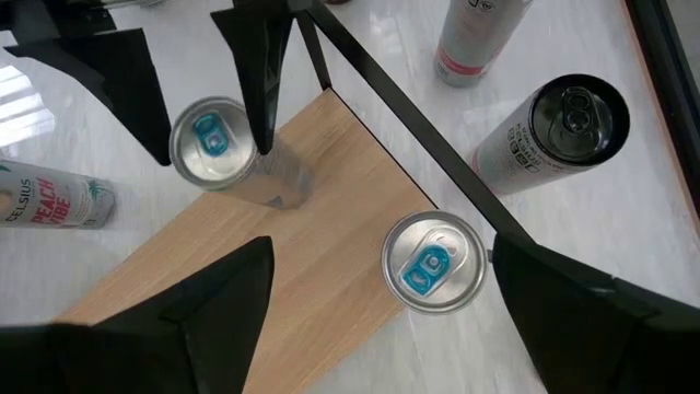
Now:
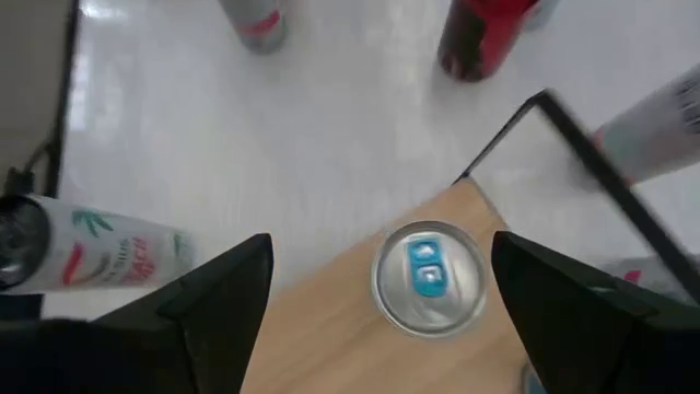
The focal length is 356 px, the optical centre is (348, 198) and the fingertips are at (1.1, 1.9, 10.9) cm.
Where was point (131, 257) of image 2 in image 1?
[37, 195]
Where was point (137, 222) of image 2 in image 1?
[40, 168]
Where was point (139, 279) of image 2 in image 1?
[54, 216]
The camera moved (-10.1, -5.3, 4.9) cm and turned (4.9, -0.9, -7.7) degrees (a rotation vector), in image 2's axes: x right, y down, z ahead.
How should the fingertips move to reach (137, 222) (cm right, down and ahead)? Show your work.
In image 1: (40, 168)
Lens distortion: small
Without the rotation = (40, 168) rotated by (-4.9, 0.9, 7.7) degrees = (57, 159)
Parallax in x = 57 - 137 = -80 px
Pixels from centre = 57 - 348 = -291 px
Depth = (focal length * move right - pixels from centre * move ahead) / parallax = (356 * (-10.1) - (-291) * 4.9) / (-80) = (-3595.6 - (-1425.9)) / (-80) = -2169.7 / (-80) = 27.1 cm
Right of the camera: about -16.3 cm
Down from the camera: about 1.9 cm
From the fingertips = (right, down, depth) - fingertips = (-16.3, 1.9, 27.1) - (1.1, 1.9, 10.9) = (-17.4, 0.0, 16.2) cm
Between the fingers? no
